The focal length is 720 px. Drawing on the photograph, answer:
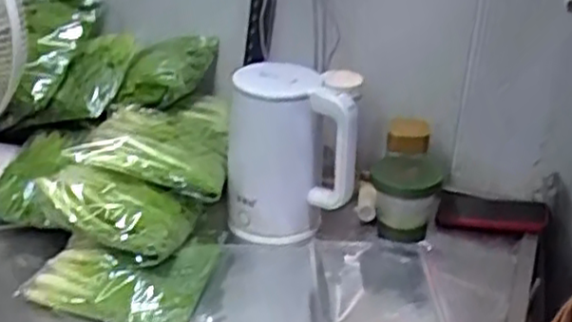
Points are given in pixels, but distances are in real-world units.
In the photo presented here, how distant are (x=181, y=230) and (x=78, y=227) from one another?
0.134 m

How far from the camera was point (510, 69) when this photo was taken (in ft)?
3.567

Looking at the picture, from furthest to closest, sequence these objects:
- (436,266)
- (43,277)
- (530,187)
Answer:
(530,187) → (436,266) → (43,277)

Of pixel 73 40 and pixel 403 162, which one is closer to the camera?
pixel 403 162

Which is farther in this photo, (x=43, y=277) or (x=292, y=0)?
(x=292, y=0)

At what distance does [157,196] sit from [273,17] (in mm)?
388

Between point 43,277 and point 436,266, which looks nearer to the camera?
point 43,277

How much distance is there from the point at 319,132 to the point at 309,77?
85mm

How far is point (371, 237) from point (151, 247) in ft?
1.097

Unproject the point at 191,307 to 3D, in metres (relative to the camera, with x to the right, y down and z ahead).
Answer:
(-0.117, 0.182, 0.898)

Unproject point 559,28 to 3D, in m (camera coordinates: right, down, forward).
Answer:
(0.402, -0.196, 1.059)

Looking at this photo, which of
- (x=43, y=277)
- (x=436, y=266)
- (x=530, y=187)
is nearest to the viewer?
(x=43, y=277)

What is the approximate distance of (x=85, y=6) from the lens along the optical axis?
1.248m

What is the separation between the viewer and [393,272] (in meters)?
1.026

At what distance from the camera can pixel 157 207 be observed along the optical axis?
3.145ft

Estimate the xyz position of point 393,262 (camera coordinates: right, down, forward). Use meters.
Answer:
(0.155, 0.146, 1.035)

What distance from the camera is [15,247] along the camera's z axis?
108.5cm

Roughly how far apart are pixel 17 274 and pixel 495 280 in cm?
69.1

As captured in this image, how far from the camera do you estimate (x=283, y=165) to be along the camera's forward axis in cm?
101.6

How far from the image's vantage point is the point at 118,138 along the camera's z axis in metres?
1.004

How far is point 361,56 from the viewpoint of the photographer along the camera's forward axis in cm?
127.7

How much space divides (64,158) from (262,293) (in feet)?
1.071

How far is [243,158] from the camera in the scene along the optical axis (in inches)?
38.90
